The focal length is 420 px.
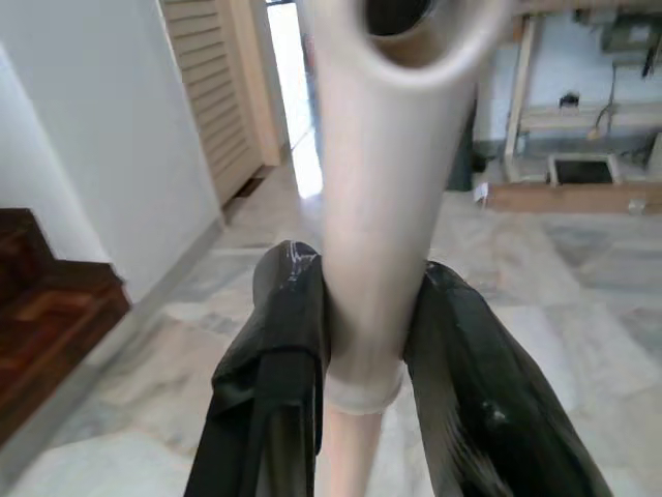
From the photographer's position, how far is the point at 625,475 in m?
0.809

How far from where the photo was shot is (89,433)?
972mm

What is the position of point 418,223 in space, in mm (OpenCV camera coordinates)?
(14, -4, 72)

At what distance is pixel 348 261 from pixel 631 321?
1.278 m

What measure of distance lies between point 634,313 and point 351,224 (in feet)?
4.306

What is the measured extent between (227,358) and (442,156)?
0.048 meters

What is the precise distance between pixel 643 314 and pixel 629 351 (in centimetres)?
15.6

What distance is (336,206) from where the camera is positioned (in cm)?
7.2

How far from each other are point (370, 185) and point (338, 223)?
0.034ft

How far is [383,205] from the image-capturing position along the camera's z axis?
68mm

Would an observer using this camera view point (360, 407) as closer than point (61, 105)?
Yes

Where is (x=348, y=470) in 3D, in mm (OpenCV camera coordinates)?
(5, 69, 131)

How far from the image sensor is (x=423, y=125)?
61mm

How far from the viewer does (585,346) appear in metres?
1.032

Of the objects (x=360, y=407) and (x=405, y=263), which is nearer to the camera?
(x=405, y=263)

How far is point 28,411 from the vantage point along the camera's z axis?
910 millimetres

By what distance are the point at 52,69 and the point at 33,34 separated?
0.232 feet

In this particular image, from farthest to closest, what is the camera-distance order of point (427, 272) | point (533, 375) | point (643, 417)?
point (643, 417) > point (427, 272) > point (533, 375)

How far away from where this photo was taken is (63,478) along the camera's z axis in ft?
2.908

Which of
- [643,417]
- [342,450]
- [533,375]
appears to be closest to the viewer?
[533,375]

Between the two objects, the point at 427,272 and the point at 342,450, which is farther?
the point at 342,450

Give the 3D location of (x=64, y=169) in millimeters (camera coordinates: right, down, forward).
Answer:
(-628, -180, 992)

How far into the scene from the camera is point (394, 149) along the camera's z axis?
62 millimetres
